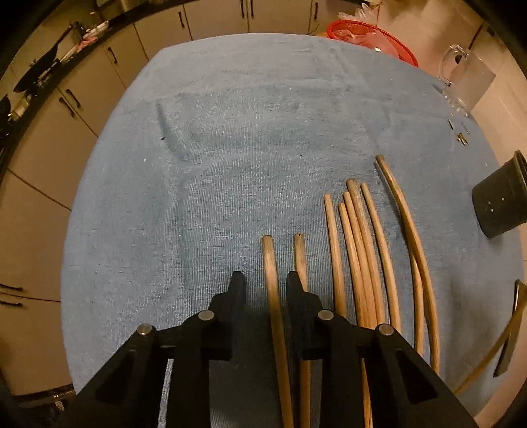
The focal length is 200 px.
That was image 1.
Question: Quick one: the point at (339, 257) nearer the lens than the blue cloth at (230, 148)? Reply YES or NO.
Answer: YES

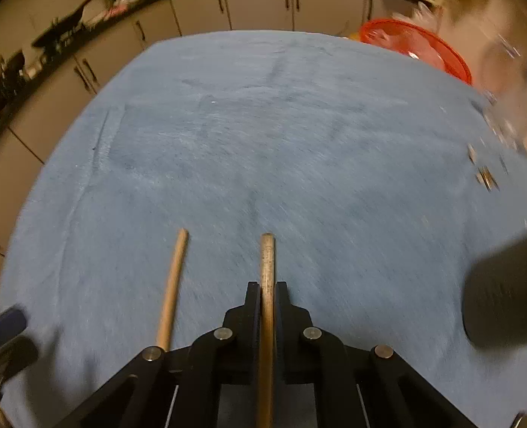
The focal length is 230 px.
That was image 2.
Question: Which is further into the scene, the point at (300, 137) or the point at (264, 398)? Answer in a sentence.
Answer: Of the point at (300, 137) and the point at (264, 398), the one sitting further away is the point at (300, 137).

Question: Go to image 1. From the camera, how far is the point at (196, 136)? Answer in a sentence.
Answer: From the lens, the point at (196, 136) is about 6.4 inches away.

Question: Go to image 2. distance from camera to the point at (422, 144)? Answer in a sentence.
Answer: The distance between the lens and the point at (422, 144) is 6.5 inches.

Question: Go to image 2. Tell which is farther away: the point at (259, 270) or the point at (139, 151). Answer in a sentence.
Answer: Depth comparison of the point at (259, 270) and the point at (139, 151): the farther is the point at (139, 151).

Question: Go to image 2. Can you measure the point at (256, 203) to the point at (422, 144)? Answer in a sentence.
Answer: A straight line from the point at (256, 203) to the point at (422, 144) would be 6.3 inches long.

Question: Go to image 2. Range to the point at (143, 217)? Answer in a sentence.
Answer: From the lens, the point at (143, 217) is about 6.0 inches away.

